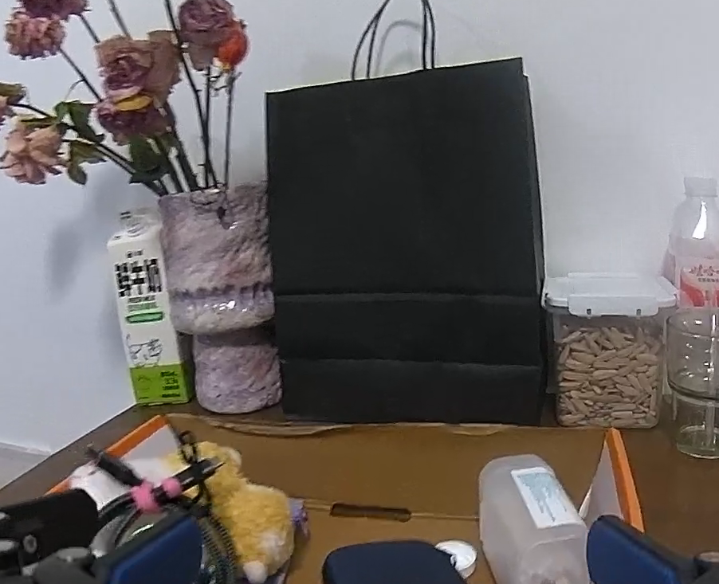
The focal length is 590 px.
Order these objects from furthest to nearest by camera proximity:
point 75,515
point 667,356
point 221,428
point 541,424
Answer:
point 541,424 → point 667,356 → point 221,428 → point 75,515

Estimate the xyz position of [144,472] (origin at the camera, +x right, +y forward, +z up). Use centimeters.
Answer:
(-12.2, 30.7, -9.7)

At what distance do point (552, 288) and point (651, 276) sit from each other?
0.124 meters

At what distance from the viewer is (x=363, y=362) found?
55.7 centimetres

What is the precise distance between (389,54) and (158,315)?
39.0 centimetres

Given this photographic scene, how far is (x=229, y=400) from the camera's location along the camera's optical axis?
62.9 cm

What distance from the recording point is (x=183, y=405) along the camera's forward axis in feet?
2.204

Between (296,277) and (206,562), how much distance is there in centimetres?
32.9

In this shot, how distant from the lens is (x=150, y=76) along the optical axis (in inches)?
19.22

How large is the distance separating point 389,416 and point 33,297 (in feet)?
2.192

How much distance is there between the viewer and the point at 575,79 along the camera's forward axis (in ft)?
1.795

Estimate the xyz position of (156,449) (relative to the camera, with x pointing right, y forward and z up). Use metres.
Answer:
(-0.152, 0.411, -0.113)

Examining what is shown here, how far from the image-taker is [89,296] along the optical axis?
2.722 feet

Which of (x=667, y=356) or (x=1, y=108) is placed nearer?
(x=667, y=356)

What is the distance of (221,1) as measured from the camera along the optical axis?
478 millimetres

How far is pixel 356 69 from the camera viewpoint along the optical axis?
621 millimetres

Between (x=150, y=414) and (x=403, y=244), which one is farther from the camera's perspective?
(x=150, y=414)

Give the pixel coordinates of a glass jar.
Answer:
(711, 382)

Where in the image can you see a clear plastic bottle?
[528, 521]
